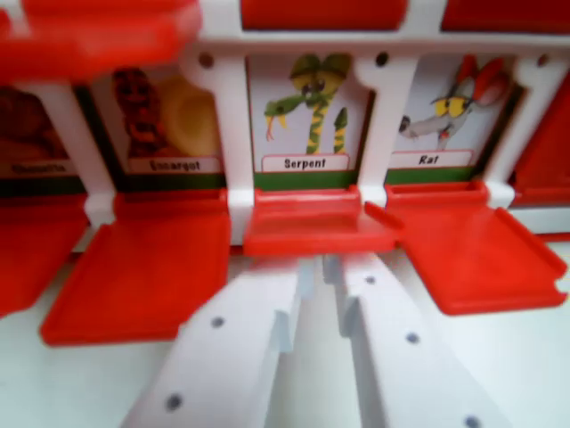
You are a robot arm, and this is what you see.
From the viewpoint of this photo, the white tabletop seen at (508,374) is 0.093 m away.
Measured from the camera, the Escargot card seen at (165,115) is 0.064 m away.
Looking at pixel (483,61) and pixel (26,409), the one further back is pixel (26,409).
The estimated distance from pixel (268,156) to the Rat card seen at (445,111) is 0.041 m.
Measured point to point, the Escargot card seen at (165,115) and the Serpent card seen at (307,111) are 0.030 m apart.
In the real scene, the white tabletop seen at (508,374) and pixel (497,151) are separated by 0.070 m, point to point.
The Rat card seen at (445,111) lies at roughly 0.069 m from the camera.
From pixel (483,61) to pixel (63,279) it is 0.117 m.
